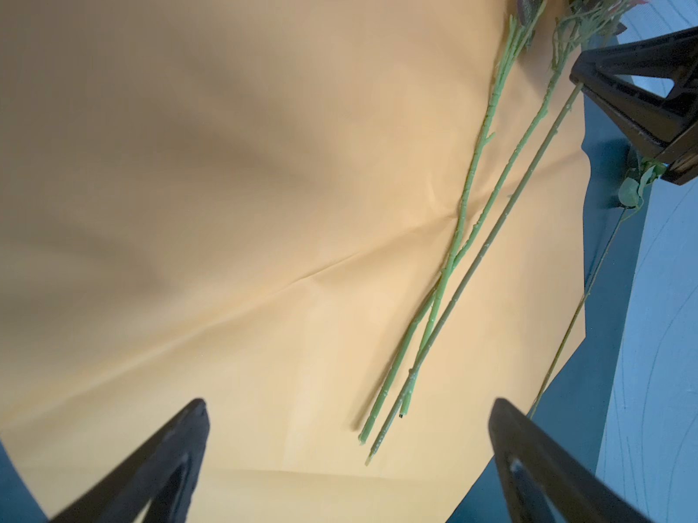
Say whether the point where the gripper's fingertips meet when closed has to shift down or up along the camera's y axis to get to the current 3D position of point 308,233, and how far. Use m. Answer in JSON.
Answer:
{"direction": "up", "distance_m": 0.064}

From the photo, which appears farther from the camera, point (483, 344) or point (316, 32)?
point (483, 344)

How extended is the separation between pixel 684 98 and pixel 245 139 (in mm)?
274

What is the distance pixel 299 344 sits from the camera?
0.18m

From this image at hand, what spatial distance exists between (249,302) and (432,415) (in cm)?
19.7

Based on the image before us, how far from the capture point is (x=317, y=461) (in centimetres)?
19.8

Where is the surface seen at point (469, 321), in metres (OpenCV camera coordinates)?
(0.114, 0.053, 0.280)

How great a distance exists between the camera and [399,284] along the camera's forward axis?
22.0 cm

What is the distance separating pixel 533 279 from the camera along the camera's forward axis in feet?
1.13

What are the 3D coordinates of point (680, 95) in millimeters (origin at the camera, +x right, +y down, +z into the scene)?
(213, -100, 186)

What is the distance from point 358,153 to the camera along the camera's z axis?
185 mm

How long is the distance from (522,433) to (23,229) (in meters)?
0.18

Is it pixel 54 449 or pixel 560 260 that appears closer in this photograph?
pixel 54 449

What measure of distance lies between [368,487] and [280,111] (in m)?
0.25

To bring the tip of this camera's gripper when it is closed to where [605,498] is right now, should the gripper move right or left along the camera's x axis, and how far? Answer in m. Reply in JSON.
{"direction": "right", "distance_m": 0.053}

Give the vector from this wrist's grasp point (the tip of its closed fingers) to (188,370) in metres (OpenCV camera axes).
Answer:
(-0.078, 0.003, 0.051)

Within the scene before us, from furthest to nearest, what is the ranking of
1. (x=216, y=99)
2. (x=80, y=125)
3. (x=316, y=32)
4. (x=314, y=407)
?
(x=314, y=407) > (x=316, y=32) > (x=216, y=99) > (x=80, y=125)

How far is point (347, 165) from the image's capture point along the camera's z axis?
18.2 centimetres

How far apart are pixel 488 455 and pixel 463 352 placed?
0.14m

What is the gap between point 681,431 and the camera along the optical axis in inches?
20.91

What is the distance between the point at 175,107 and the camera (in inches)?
5.08

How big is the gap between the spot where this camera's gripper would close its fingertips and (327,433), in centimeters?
12.1

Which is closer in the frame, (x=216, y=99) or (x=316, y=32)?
(x=216, y=99)

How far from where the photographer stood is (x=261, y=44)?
0.476ft

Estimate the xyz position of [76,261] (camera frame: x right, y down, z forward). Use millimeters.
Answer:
(-110, 0, 118)

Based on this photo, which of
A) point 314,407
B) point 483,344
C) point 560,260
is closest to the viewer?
point 314,407

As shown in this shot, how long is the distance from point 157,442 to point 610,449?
0.82m
